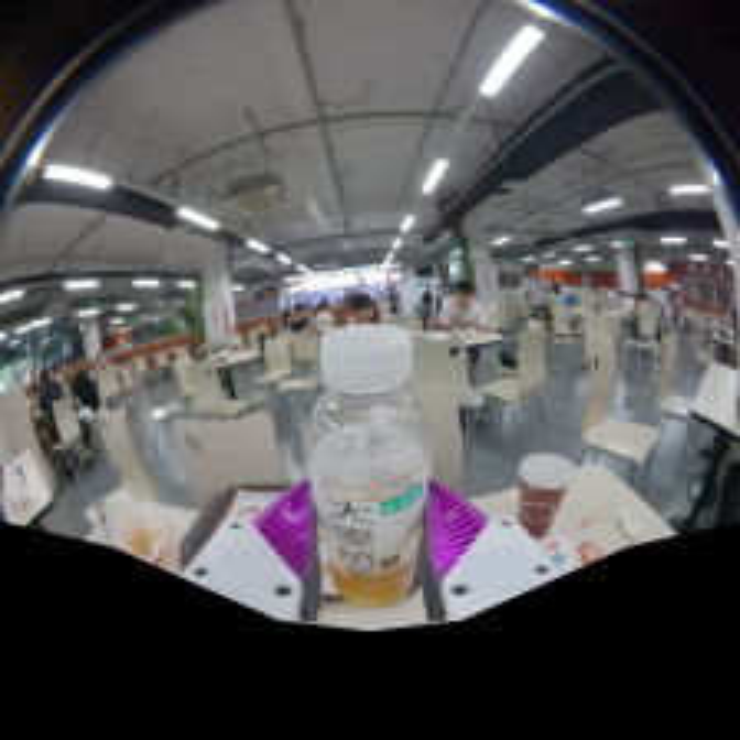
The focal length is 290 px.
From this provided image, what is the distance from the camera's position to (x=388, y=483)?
0.316 feet

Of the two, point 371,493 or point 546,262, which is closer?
point 371,493

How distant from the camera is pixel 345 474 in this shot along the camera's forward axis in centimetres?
9.6

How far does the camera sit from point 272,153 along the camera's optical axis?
3.34 meters

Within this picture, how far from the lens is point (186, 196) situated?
348.9 centimetres

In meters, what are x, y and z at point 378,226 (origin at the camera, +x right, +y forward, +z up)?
(0.211, 7.158, 3.861)

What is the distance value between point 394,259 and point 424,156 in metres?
3.75

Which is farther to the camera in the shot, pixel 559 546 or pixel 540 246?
pixel 540 246

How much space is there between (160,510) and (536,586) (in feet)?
2.40

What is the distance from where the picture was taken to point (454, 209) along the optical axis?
566.5 centimetres

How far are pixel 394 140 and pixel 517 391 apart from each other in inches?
158.98

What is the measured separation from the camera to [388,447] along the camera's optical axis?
0.10 meters

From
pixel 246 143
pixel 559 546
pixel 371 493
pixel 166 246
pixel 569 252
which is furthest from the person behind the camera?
pixel 569 252

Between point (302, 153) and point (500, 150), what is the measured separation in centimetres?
305.1

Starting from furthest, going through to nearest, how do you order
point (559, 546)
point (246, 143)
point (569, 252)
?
1. point (569, 252)
2. point (246, 143)
3. point (559, 546)

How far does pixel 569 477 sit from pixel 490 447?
1968 mm

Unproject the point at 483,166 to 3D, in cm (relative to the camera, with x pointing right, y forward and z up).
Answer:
(193.1, 371.2, 343.9)

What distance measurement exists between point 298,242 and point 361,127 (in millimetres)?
4633

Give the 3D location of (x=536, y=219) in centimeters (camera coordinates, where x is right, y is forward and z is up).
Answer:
(432.7, 582.3, 388.3)

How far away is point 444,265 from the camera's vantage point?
7476 millimetres

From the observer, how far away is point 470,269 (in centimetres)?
657.7

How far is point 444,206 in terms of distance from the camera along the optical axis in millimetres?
6049

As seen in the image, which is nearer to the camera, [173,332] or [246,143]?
[246,143]
